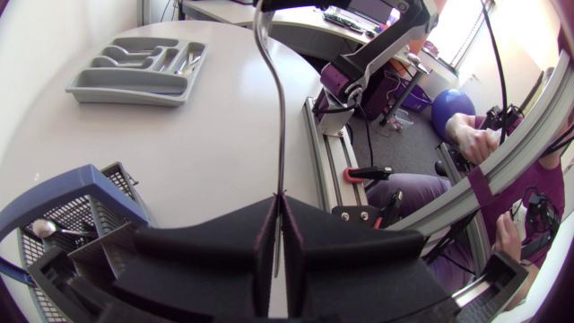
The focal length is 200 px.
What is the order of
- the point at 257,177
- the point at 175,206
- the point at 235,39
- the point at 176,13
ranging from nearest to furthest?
the point at 175,206 → the point at 257,177 → the point at 235,39 → the point at 176,13

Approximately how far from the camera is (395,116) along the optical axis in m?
1.80

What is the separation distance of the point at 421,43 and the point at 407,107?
912mm

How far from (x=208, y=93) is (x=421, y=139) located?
238.8cm

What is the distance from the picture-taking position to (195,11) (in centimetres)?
96.9

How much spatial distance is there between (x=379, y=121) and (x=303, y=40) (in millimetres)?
1217

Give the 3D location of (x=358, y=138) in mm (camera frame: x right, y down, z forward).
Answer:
(673, -66, 1630)

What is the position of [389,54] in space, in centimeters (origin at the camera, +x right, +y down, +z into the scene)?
(21.4, -17.8, 32.1)

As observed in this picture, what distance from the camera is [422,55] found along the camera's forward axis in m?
2.17

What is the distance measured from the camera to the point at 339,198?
1.067 feet

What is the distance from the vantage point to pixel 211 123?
399 millimetres

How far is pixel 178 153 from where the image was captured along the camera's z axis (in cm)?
33.7

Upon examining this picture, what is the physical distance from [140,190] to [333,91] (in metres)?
0.39

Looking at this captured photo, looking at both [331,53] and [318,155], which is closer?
[318,155]

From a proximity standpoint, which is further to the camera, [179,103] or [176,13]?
[176,13]

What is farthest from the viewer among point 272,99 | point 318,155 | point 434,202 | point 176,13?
point 176,13

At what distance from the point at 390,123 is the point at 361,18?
1.23 m

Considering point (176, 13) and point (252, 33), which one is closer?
point (252, 33)

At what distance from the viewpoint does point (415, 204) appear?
1.890 ft

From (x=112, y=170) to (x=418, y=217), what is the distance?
1.106 ft

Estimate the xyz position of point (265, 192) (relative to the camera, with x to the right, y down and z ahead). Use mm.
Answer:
(-23, 78, 338)

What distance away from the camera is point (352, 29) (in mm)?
1293

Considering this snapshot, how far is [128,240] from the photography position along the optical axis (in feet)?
0.53
